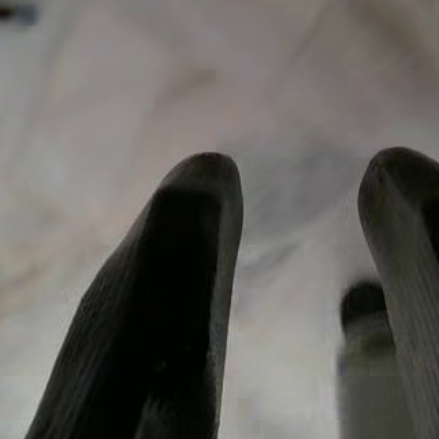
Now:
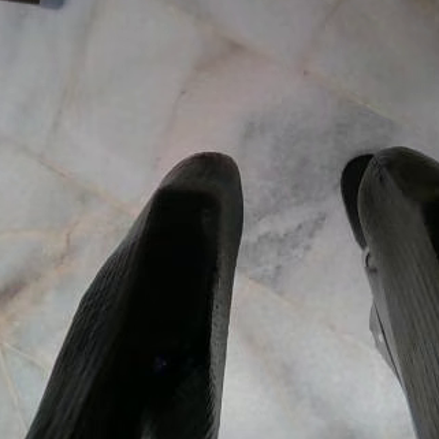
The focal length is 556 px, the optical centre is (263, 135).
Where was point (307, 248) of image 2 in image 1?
[269, 280]
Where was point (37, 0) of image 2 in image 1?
[4, 18]
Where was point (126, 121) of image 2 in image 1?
[94, 144]
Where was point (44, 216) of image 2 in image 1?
[7, 237]
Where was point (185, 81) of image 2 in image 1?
[155, 106]
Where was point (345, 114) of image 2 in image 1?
[314, 146]
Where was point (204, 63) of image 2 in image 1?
[175, 89]
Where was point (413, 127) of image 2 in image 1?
hidden
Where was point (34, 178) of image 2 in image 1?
out of view
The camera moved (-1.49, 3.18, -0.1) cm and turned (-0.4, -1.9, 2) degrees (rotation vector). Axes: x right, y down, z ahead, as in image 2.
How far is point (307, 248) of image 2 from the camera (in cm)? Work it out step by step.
Match in image 1: (269, 280)
Lens distortion: small
Without the rotation = (269, 280) rotated by (0.4, 1.9, -2) degrees = (292, 275)
Disparity in y = 275 − 248 = 27 px
Pixels from centre = 275 − 135 = 140 px
Depth = (focal length × move down − pixels from centre × move ahead) ÷ disparity = (556 × 3.18 − 140 × (-0.1)) ÷ 27 = (1768.08 − (-14)) ÷ 27 = 1782.08 ÷ 27 = 66.0 cm
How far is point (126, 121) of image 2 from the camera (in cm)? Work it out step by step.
Match in image 1: (94, 144)
Lens distortion: small
Without the rotation = (94, 144) rotated by (0.4, 1.9, -2) degrees = (114, 146)
Disparity in y = 146 − 121 = 25 px
Pixels from centre = 146 − 135 = 11 px
Depth = (focal length × move down − pixels from centre × move ahead) ÷ disparity = (556 × 3.18 − 11 × (-0.1)) ÷ 25 = (1768.08 − (-1.1)) ÷ 25 = 1769.18 ÷ 25 = 70.8 cm
